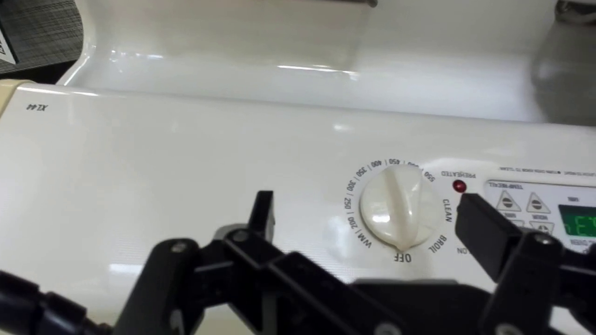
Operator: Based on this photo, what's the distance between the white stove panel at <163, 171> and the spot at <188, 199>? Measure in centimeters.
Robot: Looks like 2.8 cm.
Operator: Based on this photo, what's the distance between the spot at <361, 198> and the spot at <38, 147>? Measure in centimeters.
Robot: Looks like 22.0 cm.
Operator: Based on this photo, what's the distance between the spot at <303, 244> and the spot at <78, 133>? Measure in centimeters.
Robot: Looks like 17.5 cm.
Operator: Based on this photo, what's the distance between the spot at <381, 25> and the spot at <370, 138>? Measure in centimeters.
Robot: Looks like 17.3 cm.
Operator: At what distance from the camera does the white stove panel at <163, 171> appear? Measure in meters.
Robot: It's about 0.230 m away.
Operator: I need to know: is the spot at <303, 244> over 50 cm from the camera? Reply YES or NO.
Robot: NO.
